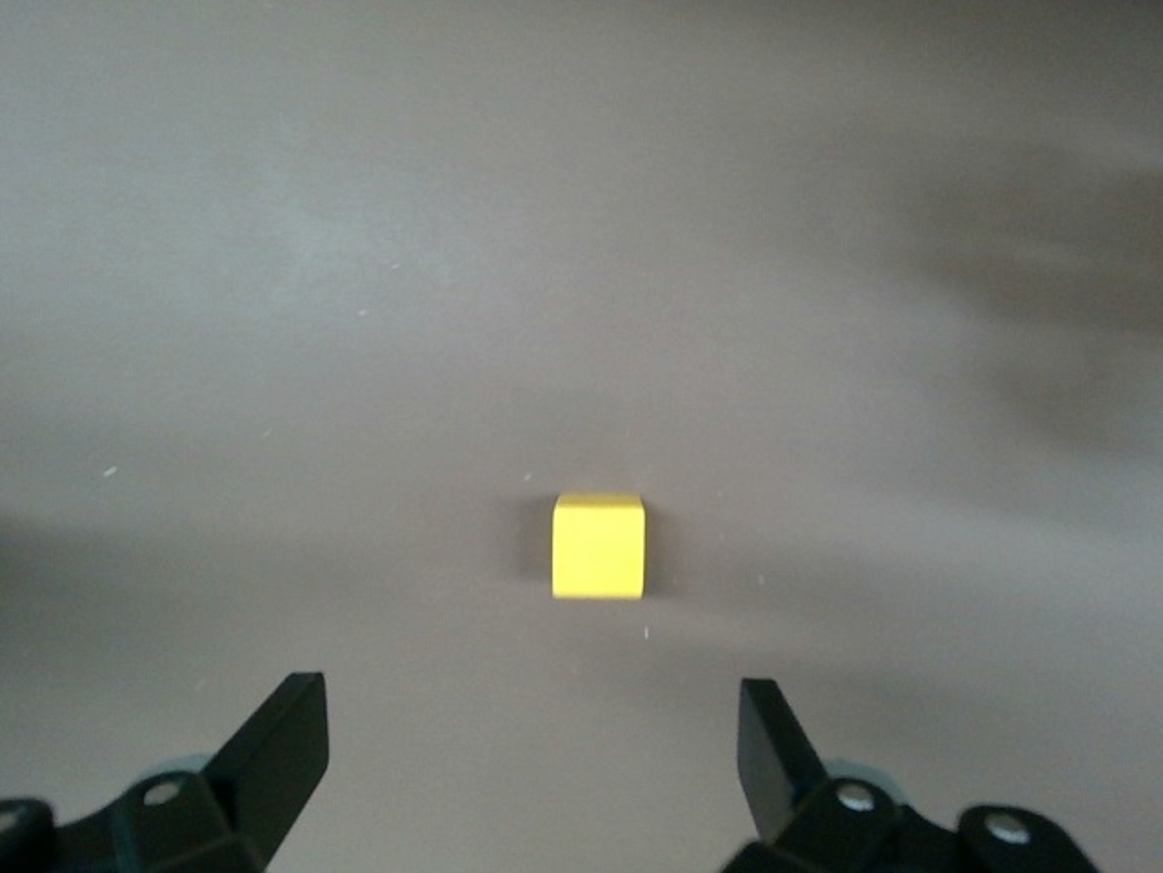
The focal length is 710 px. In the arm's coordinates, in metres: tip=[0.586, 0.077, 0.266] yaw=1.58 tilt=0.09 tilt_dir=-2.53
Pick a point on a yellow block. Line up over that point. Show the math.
Yellow block: pixel (600, 544)
Spot straight below the gripper: (583, 530)
Error right in the image ≈ 0.009 m
Error up in the image ≈ -0.008 m
Image right, in the arm's axes = (cos(yaw), sin(yaw)) = (cos(1.58), sin(1.58)) = (-0.009, 1.000)
Image up, in the arm's axes = (-sin(yaw), cos(yaw)) = (-1.000, -0.009)
Move = error right × image right + error up × image up = 0.009 × (-0.009, 1.000) + (-0.008) × (-1.000, -0.009) = (0.008, 0.009) m
New position = tip + move = (0.586, 0.077) + (0.008, 0.009) = (0.594, 0.086) m
Distance to move = √(0.008² + 0.009²) = 0.012 m
Lined up before moving (within 0.02 m)? 0.012 < 0.02, so yes
